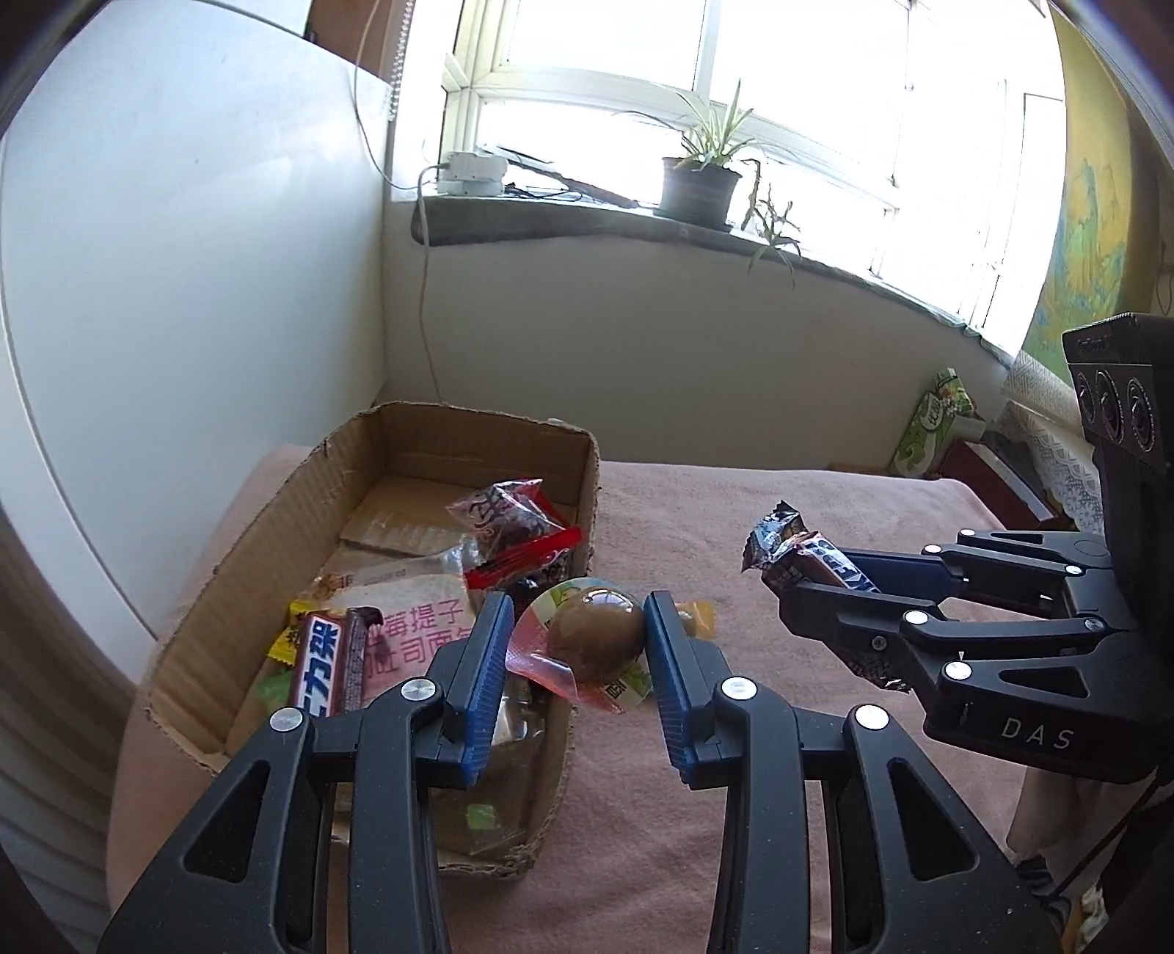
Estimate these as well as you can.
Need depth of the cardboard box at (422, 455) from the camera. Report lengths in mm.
approximately 322 millimeters
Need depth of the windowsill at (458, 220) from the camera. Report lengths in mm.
approximately 584 millimeters
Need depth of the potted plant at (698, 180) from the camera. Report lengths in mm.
approximately 602 millimeters
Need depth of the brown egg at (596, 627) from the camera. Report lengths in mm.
approximately 111 millimeters
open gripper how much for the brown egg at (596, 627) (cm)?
approximately 2.3 centimeters
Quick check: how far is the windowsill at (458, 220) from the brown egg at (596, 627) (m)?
approximately 0.674 meters
